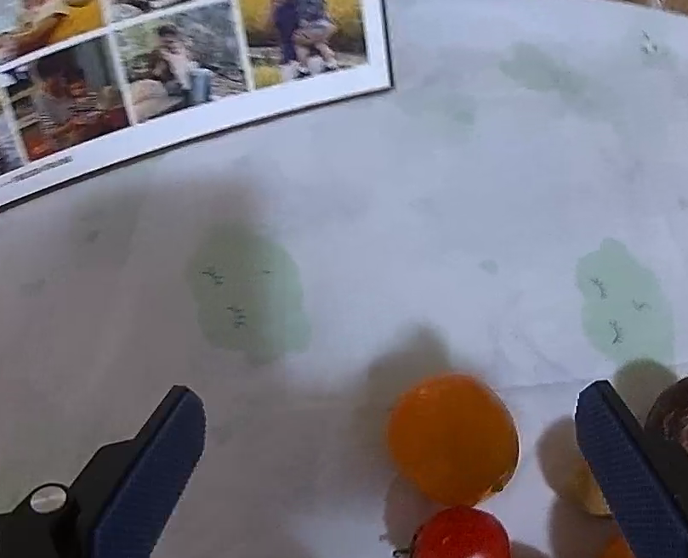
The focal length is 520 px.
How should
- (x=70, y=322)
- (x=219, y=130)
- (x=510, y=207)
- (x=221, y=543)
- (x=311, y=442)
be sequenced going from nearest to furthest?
(x=221, y=543) → (x=311, y=442) → (x=70, y=322) → (x=510, y=207) → (x=219, y=130)

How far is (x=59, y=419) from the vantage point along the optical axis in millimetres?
171

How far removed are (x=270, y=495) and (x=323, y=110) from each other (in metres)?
0.204

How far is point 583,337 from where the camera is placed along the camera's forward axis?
0.607ft

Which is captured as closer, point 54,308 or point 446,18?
point 54,308

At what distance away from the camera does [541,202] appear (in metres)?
0.230

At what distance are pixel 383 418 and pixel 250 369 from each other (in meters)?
0.050

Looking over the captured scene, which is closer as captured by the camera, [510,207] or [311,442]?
[311,442]

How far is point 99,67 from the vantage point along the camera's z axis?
228mm

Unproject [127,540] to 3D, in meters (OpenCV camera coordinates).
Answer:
(-0.037, 0.044, 0.074)

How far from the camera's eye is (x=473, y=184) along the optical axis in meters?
0.239

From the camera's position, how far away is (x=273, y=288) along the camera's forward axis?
0.676 ft

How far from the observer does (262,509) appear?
15.3 centimetres

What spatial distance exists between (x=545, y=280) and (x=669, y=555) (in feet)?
0.496

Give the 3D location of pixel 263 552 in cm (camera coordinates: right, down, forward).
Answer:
(-2.6, 8.4, 14.4)

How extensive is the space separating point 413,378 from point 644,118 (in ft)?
0.744

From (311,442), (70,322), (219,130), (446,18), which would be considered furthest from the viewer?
(446,18)

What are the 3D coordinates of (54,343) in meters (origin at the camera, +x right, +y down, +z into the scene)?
(-0.120, 0.028, 0.192)

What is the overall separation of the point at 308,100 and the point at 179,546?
0.228m

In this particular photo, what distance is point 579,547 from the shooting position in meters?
0.137

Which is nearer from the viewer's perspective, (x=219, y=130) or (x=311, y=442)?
(x=311, y=442)

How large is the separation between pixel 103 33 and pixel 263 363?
0.179 meters

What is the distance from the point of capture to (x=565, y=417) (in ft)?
0.544
